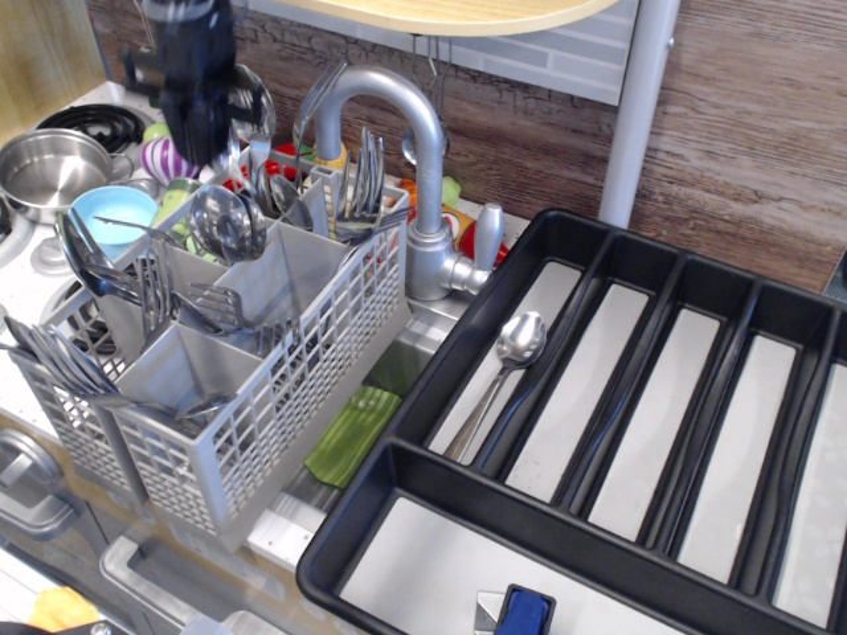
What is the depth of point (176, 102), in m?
0.515
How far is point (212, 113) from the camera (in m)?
0.511
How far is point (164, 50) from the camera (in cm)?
49.2
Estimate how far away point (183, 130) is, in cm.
53.1
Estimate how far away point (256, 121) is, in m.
0.512
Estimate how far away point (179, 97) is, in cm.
51.7
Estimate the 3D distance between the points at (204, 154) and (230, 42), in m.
0.073
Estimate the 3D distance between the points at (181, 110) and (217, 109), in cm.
2.6
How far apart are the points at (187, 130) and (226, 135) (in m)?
0.026
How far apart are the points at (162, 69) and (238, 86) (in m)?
0.053
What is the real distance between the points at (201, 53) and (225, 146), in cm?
7.7
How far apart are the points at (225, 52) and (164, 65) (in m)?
0.040
